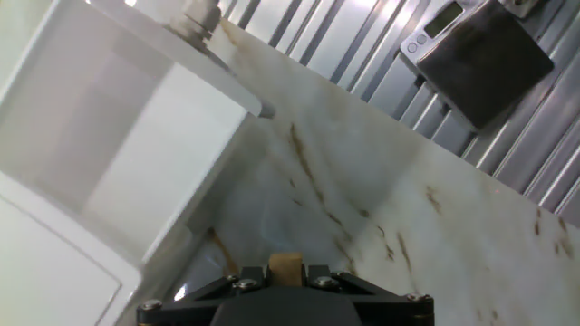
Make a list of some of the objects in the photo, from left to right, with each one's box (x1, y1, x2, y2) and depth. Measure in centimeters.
white plastic drawer: [0, 197, 121, 326], 28.8 cm
ribbed metal panel: [220, 0, 580, 221], 44.6 cm
digital pocket scale: [401, 0, 554, 129], 42.9 cm

